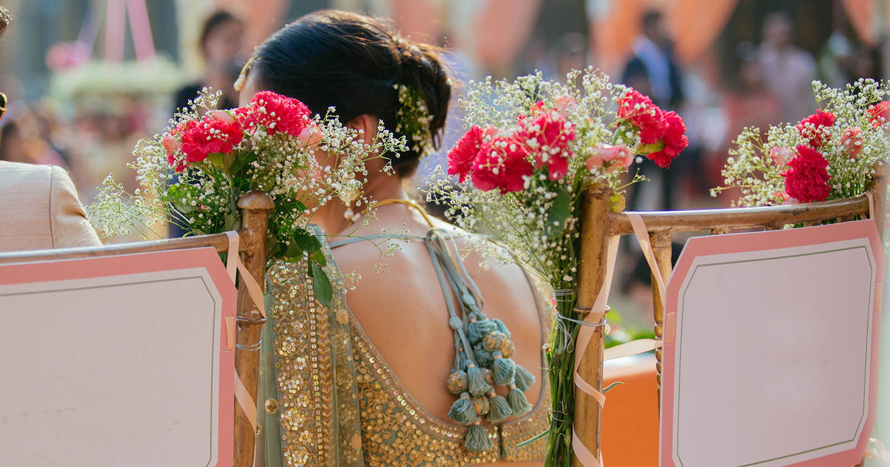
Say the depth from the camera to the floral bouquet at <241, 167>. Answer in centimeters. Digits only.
90.5
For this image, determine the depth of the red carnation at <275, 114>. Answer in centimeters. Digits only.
90.1
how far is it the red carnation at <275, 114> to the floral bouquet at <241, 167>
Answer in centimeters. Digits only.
6.1
